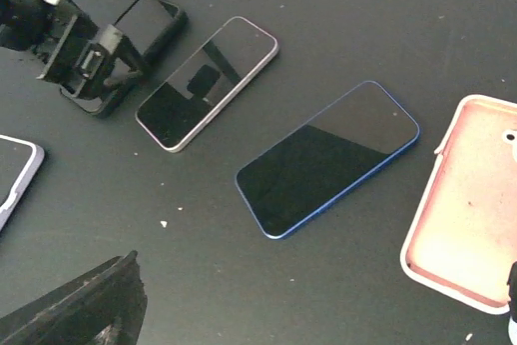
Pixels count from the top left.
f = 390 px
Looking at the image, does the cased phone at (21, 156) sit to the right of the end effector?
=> Nope
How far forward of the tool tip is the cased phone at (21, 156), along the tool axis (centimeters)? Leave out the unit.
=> 25.5
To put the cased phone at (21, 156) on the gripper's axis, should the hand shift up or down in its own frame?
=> down
